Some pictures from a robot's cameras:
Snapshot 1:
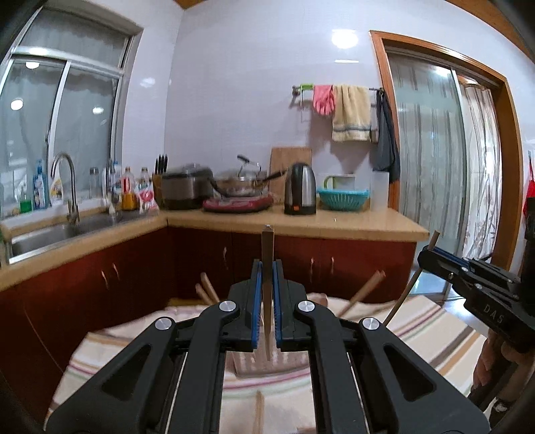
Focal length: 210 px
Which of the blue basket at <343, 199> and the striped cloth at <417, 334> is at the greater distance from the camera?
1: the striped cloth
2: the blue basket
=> 2
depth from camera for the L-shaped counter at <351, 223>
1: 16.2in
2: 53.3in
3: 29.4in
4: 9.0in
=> 3
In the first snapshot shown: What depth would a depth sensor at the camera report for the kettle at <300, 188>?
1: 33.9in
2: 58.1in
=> 1
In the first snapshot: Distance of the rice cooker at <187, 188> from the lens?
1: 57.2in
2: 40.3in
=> 2
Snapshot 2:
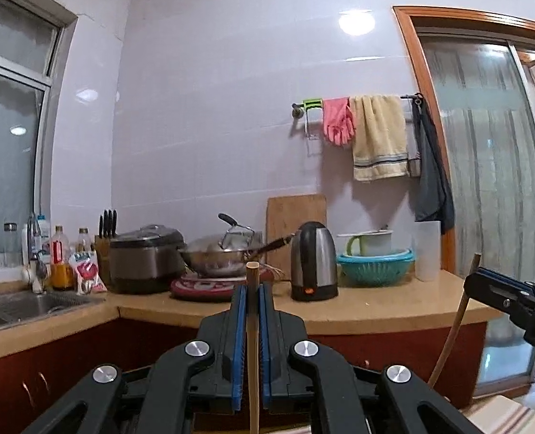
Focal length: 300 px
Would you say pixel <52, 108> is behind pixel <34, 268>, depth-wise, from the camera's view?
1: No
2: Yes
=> 2
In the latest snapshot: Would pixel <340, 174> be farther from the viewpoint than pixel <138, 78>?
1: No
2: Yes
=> 1
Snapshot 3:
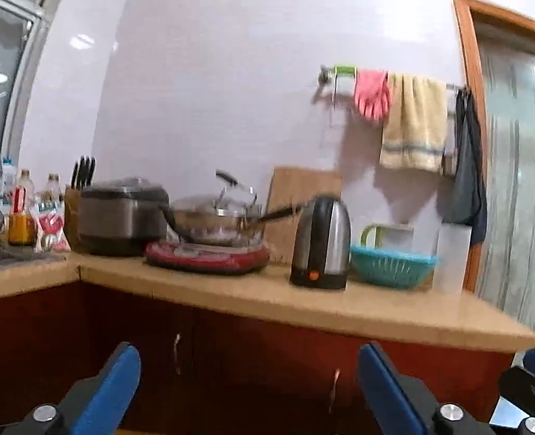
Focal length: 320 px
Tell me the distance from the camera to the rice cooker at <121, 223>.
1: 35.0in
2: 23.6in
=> 1
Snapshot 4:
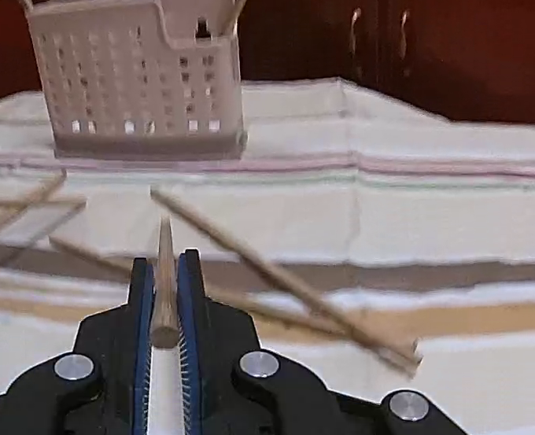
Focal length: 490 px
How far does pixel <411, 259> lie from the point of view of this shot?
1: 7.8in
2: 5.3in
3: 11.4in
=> 3
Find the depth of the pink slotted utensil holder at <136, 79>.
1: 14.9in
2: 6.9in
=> 1
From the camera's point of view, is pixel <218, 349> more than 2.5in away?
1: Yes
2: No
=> 1
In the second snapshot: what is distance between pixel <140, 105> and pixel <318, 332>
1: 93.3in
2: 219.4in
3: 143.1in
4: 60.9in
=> 4
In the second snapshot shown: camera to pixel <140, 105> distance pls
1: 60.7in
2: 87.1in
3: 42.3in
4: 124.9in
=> 1
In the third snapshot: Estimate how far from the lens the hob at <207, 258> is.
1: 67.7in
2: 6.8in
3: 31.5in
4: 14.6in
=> 3
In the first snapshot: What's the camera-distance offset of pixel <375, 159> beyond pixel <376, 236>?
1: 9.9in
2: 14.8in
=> 2
